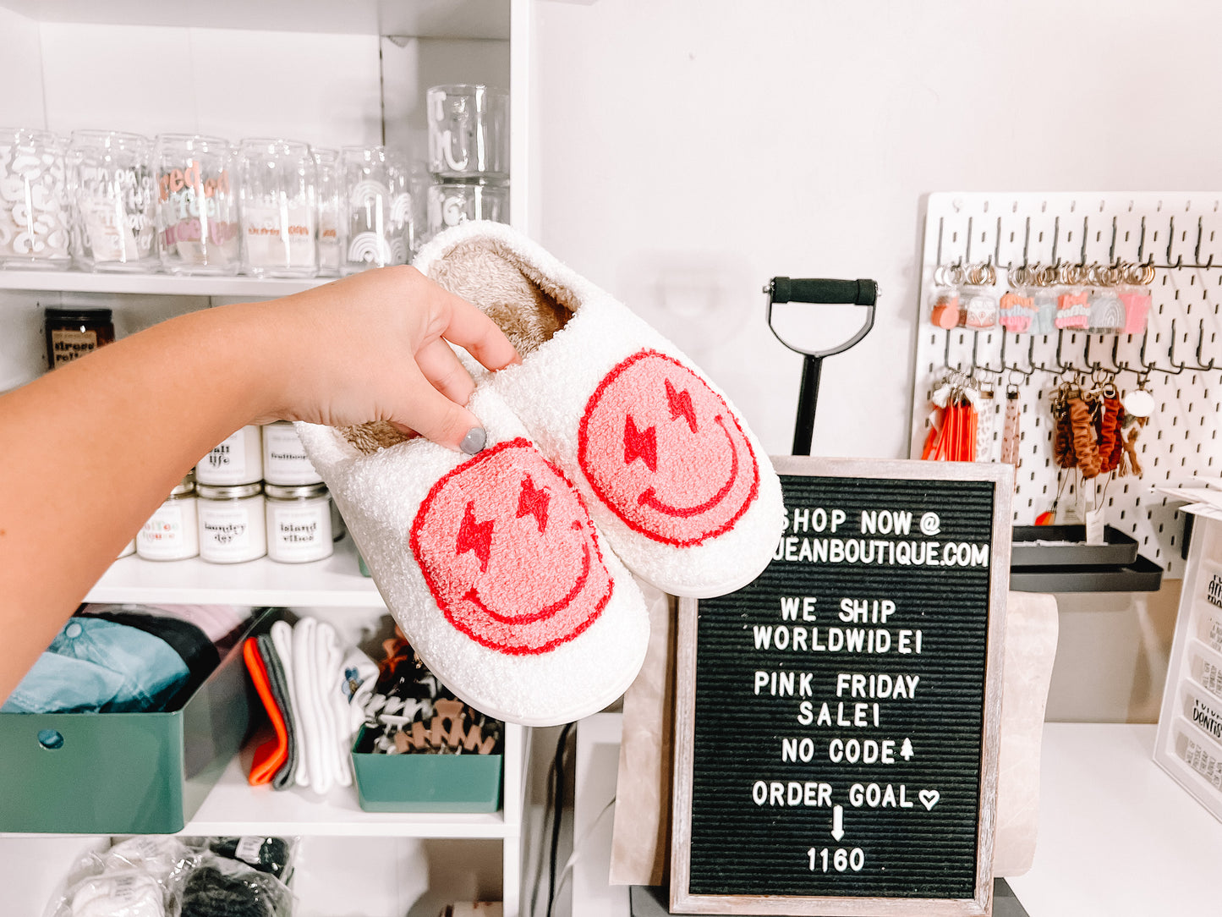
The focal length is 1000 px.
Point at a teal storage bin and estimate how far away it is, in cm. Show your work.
Location: (427, 782)
Edges: (357, 777), (500, 785)
Size in the image = √((500 − 357)² + (785 − 777)²) = 143 px
Real size ≈ 13.9 cm
Depth = focal length × real size ÷ size in the image = 1000 × 13.9 ÷ 143 = 97.2 cm
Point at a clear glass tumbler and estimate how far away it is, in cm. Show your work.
Location: (112, 200)
Edges: (105, 131), (120, 271)
Size in the image = √((120 − 105)² + (271 − 131)²) = 141 px
Real size ≈ 12.6 cm
Depth = focal length × real size ÷ size in the image = 1000 × 12.6 ÷ 141 = 89.4 cm
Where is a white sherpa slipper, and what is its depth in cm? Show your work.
Location: (622, 416)
Edges: (461, 225), (758, 573)
Size in the image = √((758 − 461)² + (573 − 225)²) = 458 px
Real size ≈ 28.3 cm
Depth = focal length × real size ÷ size in the image = 1000 × 28.3 ÷ 458 = 61.8 cm
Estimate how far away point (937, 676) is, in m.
0.870
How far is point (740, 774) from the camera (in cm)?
86.6
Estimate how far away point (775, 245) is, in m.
1.115
